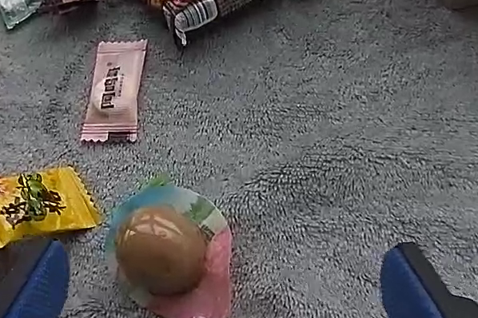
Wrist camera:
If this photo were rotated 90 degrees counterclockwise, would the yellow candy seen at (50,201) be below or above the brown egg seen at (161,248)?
below
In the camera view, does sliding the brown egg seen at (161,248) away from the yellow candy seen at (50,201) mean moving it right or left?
right
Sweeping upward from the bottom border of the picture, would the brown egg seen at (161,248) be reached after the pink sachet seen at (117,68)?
no
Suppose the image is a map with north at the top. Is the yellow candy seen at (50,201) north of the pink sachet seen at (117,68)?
no
